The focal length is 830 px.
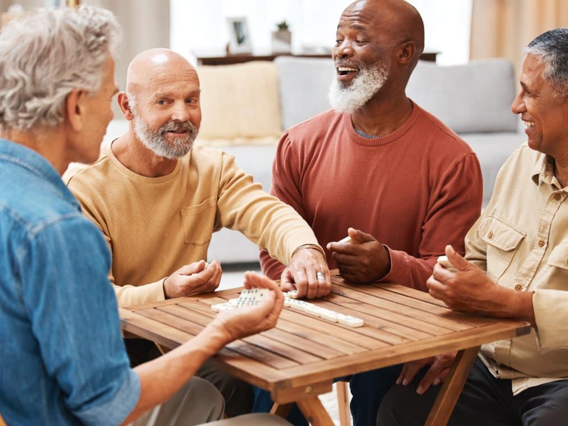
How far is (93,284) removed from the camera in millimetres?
1205

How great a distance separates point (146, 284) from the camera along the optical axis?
213cm

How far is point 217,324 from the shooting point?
1.43 m

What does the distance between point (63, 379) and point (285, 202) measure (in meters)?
1.33

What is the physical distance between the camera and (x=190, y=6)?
19.5ft

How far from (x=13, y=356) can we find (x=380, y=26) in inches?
62.0

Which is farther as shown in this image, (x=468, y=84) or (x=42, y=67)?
(x=468, y=84)

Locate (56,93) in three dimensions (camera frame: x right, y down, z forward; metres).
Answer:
(-0.35, -0.18, 1.28)

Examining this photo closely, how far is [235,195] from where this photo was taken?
2.23 meters

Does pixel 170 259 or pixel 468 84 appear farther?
pixel 468 84

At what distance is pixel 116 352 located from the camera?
1.24 metres

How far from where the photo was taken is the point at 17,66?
4.15 feet

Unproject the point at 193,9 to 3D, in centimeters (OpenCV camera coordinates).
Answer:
(-65, -145, 595)

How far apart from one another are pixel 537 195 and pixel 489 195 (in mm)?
2860

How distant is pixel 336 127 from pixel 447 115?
2985 mm

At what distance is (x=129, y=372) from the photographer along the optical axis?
1.26 metres

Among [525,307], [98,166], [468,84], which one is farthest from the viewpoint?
[468,84]

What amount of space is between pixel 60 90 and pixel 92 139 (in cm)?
12

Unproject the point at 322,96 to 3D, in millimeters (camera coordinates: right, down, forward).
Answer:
(229, -698, 5002)

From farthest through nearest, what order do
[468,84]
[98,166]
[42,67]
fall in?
1. [468,84]
2. [98,166]
3. [42,67]

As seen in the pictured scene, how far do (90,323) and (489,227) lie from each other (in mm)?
1191

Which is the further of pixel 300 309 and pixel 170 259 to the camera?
pixel 170 259

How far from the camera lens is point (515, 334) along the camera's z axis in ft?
5.39
